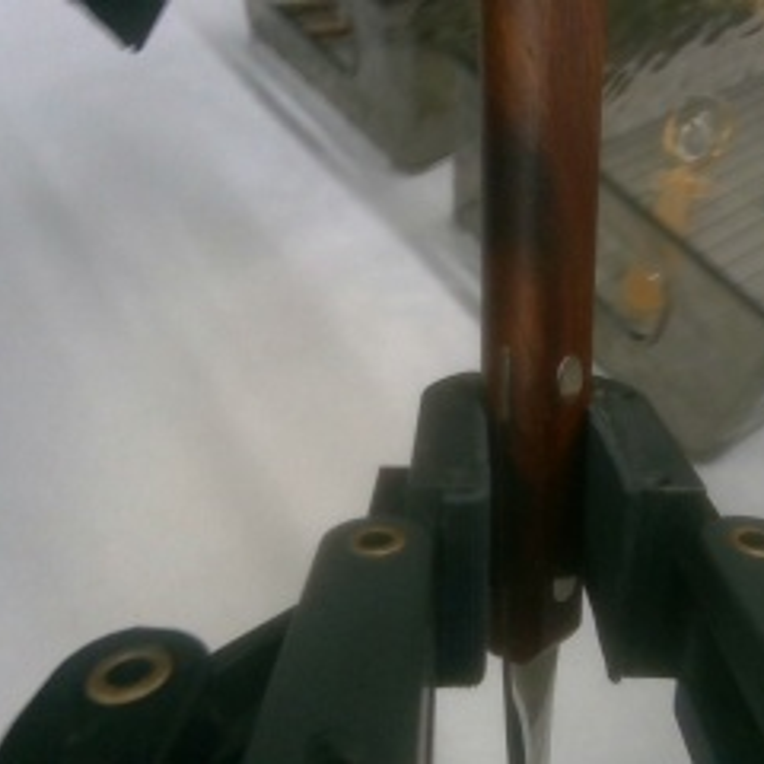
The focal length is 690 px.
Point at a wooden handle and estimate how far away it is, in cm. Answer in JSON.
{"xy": [539, 33], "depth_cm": 7.3}
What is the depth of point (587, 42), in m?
0.075
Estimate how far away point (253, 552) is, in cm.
21.3
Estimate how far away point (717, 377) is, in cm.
20.1
